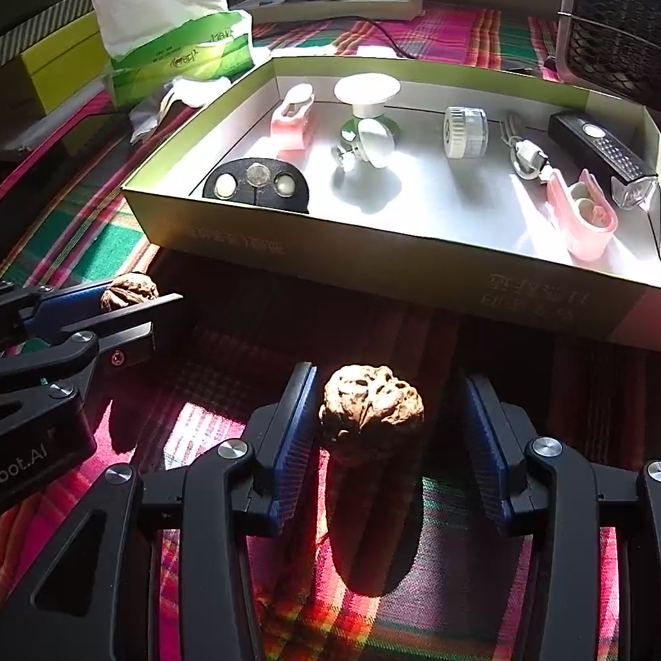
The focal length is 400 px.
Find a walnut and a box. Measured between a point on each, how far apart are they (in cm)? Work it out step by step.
Walnut: at (371, 411), depth ≈ 9.3 cm
Box: at (650, 292), depth ≈ 10.5 cm
Difference across the image ≈ 9.1 cm
Depth difference = 10.5 − 9.3 = 1.2 cm
Total distance = √(difference across the image² + depth difference²) = √(9.1² + 1.2²) = 9.2 cm
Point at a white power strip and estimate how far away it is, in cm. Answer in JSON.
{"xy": [400, 6], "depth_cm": 37.5}
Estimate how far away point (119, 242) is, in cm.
17.7
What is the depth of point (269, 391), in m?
0.127
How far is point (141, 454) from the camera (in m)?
0.110
